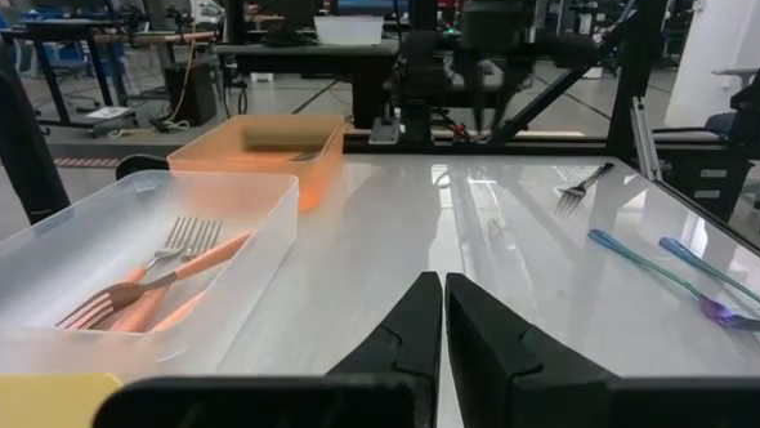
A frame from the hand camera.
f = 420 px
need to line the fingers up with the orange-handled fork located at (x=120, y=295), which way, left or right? Left.
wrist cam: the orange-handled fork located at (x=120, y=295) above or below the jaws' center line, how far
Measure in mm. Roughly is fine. 116 millimeters down.
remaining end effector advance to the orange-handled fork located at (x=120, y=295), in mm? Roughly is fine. About 190 millimeters.
